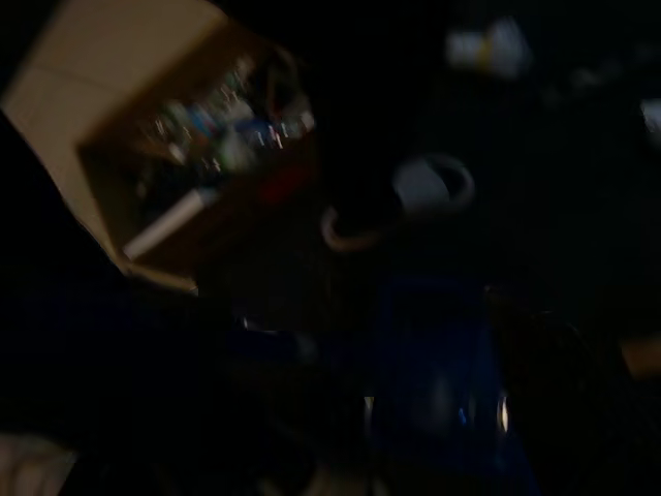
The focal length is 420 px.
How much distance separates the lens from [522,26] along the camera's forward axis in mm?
705

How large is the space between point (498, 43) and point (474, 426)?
22.83 inches

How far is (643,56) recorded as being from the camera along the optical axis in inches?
24.27

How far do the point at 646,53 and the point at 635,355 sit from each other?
449 mm

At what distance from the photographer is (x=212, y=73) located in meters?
0.76

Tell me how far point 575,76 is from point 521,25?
14.1cm

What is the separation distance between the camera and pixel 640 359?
1.724 feet

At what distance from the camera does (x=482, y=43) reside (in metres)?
0.66

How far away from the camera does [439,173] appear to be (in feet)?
2.22

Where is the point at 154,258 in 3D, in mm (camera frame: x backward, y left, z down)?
(-651, 286, 13)

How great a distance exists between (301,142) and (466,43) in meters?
0.33

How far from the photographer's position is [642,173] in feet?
1.92

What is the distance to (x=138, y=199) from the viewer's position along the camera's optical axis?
2.744ft

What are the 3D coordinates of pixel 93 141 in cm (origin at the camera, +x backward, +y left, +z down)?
(-75.6, 44.8, -20.4)

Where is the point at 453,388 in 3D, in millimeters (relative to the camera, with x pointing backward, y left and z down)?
(-586, -171, 195)

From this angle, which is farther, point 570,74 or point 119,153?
point 119,153

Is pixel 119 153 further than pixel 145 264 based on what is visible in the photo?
Yes

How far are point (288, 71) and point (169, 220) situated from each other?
321 millimetres

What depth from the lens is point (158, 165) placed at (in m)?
0.77

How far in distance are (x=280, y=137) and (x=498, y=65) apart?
370 millimetres
